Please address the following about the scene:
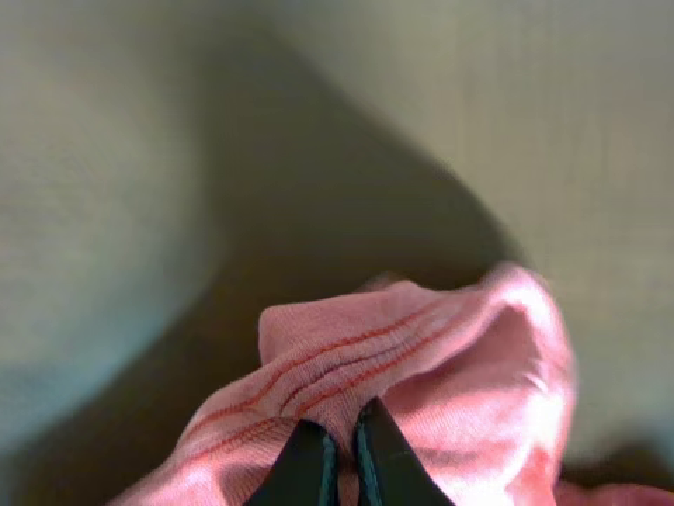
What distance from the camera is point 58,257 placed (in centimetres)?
21.5

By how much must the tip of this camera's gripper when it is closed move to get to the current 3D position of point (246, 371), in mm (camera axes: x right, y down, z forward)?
(-48, 28, 143)

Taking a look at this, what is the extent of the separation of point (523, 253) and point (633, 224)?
0.290 feet

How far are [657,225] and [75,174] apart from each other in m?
0.353

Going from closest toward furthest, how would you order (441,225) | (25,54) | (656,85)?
(25,54)
(441,225)
(656,85)

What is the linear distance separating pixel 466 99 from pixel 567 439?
0.736 ft

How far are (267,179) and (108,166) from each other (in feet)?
0.248

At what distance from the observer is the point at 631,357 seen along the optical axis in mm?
301

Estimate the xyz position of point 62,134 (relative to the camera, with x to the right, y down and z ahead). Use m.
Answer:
(-0.128, -0.055, 0.214)

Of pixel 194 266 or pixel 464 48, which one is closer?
pixel 194 266

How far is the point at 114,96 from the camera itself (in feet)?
0.719

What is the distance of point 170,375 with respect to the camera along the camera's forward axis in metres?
0.229

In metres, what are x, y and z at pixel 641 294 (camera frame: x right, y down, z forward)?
(0.205, 0.028, 0.301)

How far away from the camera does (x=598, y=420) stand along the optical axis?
0.295 meters

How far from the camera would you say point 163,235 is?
22.6 centimetres

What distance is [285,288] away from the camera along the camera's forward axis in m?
0.242

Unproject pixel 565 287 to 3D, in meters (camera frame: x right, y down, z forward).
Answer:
(0.145, 0.022, 0.285)

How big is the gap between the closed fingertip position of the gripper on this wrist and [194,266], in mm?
156

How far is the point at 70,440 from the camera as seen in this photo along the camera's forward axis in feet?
0.718

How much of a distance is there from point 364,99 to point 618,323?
222 mm

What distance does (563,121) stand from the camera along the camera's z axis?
11.09 inches

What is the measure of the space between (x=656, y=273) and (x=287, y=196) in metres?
0.256

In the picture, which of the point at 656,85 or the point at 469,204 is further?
the point at 656,85

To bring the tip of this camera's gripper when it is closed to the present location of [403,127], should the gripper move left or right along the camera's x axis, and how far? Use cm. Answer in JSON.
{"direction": "right", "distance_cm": 3.6}

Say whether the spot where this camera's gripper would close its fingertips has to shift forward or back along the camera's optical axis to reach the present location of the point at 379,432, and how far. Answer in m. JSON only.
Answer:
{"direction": "back", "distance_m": 0.021}

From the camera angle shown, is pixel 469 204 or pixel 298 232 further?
pixel 469 204

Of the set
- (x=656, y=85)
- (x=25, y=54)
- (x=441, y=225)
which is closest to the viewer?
(x=25, y=54)
